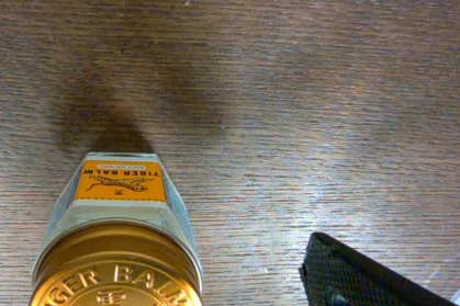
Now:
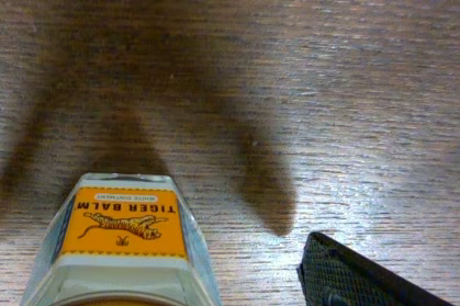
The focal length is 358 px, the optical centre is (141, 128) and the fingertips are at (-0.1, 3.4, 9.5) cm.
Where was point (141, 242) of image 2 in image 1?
[132, 193]
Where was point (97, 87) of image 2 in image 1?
[98, 82]
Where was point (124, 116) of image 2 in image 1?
[120, 106]
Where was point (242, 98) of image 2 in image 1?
[210, 90]
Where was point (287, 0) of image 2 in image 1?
[240, 16]
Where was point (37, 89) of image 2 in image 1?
[52, 85]
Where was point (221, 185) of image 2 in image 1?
[197, 162]
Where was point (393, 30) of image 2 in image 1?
[322, 37]
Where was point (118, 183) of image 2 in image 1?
[115, 158]
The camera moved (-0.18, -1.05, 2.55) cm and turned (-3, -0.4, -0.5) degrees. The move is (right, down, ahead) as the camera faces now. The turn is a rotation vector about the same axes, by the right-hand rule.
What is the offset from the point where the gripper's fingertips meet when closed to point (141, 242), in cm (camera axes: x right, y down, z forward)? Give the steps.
In image 1: (132, 193)
Lens distortion: small
With the camera's turn undone = (132, 193) rotated by (3, 0.4, 0.5) degrees = (134, 174)
Disparity in y = 174 − 242 = -68 px
Pixels from centre = 174 − 128 = 46 px
Depth = (focal length × move down − pixels from centre × move ahead) / disparity = (358 × (-1.05) − 46 × 2.55) / (-68) = (-375.9 − 117.3) / (-68) = -493.2 / (-68) = 7.3 cm
Right of the camera = (x − centre x) × depth / focal length = (141 − 141) × 7.3 / 358 = 0.0 cm
Down from the camera = (y − centre y) × depth / focal length = (242 − 128) × 7.3 / 358 = 2.3 cm
Offset = (right, down, depth) − fingertips = (0.0, 2.3, 7.3) − (-0.1, 3.4, 9.5) = (0.1, -1.1, -2.2) cm
Between the fingers? no
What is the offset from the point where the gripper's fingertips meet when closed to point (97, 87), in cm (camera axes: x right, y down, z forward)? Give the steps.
In image 1: (98, 82)
Lens distortion: small
With the camera's turn undone = (98, 82) rotated by (3, 0.4, 0.5) degrees = (101, 62)
Disparity in y = 62 − 87 = -25 px
Pixels from centre = 62 − 128 = -66 px
Depth = (focal length × move down − pixels from centre × move ahead) / disparity = (358 × (-1.05) − (-66) × 2.55) / (-25) = (-375.9 − (-168.3)) / (-25) = -207.6 / (-25) = 8.3 cm
Right of the camera = (x − centre x) × depth / focal length = (97 − 141) × 8.3 / 358 = -1.0 cm
Down from the camera = (y − centre y) × depth / focal length = (87 − 128) × 8.3 / 358 = -1.0 cm
Offset = (right, down, depth) − fingertips = (-1.0, -1.0, 8.3) − (-0.1, 3.4, 9.5) = (-0.9, -4.4, -1.2) cm
Between the fingers? no
